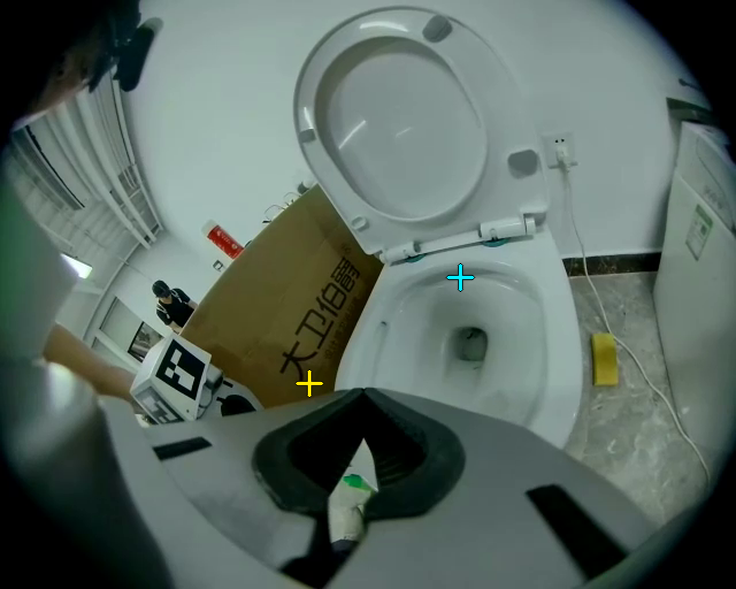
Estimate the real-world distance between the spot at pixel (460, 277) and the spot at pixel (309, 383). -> 41.2 cm
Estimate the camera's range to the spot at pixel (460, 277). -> 32.6 cm
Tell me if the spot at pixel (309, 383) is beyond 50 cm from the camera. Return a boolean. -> false
